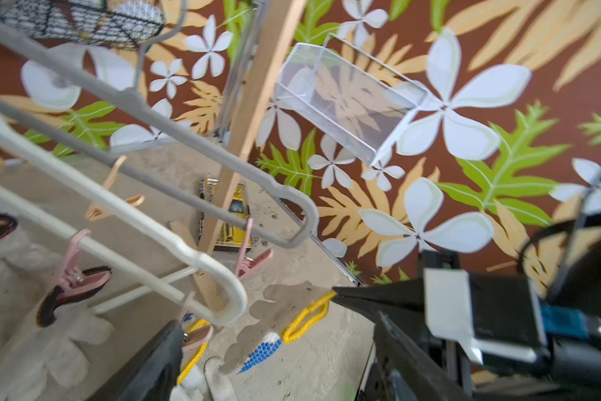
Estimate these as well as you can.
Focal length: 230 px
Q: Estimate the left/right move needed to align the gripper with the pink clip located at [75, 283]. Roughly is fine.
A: It's 17 cm left.
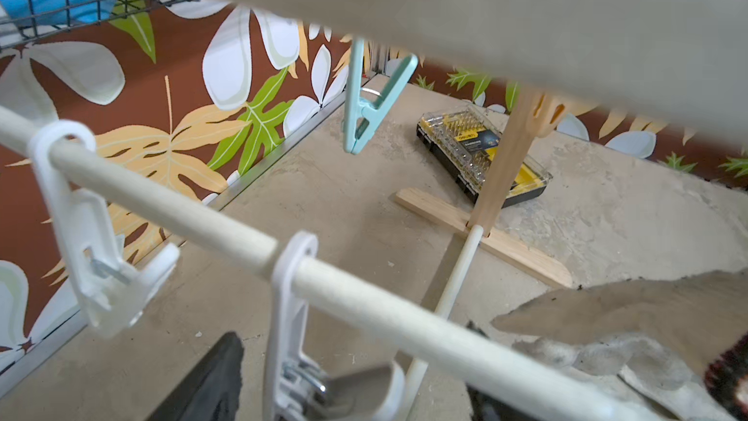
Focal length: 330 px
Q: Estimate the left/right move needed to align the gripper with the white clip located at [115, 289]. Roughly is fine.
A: It's 7 cm left.
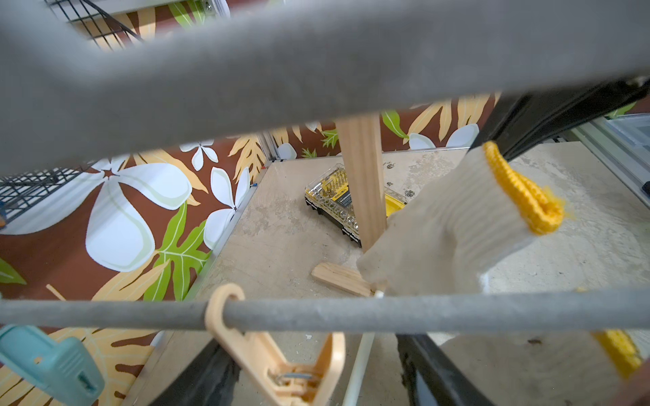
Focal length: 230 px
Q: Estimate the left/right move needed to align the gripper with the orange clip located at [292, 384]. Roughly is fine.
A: It's 1 cm left.
